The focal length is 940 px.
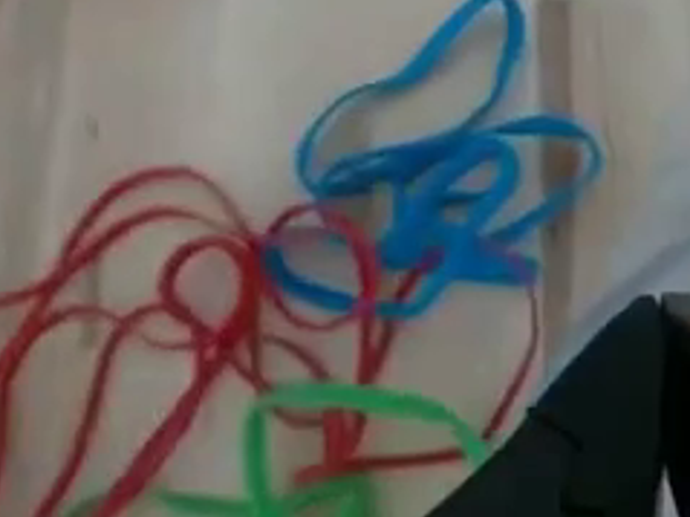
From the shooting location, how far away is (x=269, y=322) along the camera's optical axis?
0.847 feet

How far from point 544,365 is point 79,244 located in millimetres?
127

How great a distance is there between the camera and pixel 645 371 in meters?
0.08

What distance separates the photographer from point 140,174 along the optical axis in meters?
0.27

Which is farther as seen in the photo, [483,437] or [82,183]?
[82,183]

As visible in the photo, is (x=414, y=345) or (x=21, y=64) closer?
(x=414, y=345)

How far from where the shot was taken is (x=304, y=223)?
0.26m

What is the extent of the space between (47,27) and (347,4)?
0.274 ft

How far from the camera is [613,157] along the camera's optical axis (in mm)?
252

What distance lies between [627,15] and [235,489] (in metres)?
0.17

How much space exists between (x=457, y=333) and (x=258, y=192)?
0.07 metres

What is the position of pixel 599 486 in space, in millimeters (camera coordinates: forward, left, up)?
(62, -17, -15)

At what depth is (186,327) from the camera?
0.860 ft

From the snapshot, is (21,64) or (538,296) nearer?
(538,296)

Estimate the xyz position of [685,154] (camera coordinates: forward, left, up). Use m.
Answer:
(0.248, -0.095, 0.029)

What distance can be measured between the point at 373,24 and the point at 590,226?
0.278ft

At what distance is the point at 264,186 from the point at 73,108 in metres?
0.06

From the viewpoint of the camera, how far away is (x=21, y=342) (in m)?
0.27

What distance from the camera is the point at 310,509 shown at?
0.25 meters

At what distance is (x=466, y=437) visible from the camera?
24.6 centimetres

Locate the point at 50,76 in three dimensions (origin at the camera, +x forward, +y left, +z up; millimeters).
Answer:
(280, 79, 51)
